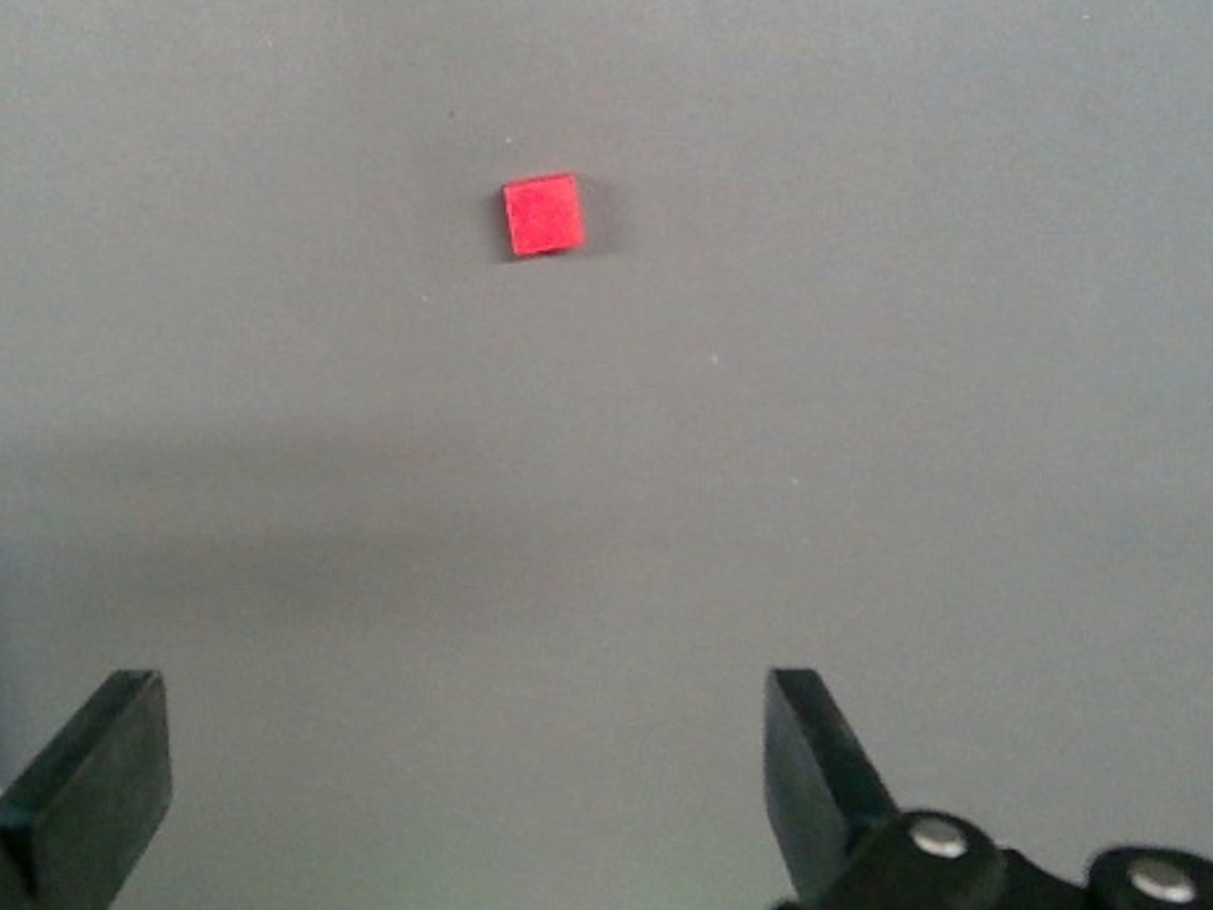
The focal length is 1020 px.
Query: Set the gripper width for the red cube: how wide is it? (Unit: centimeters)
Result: 3.9
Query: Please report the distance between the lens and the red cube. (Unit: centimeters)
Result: 53.4
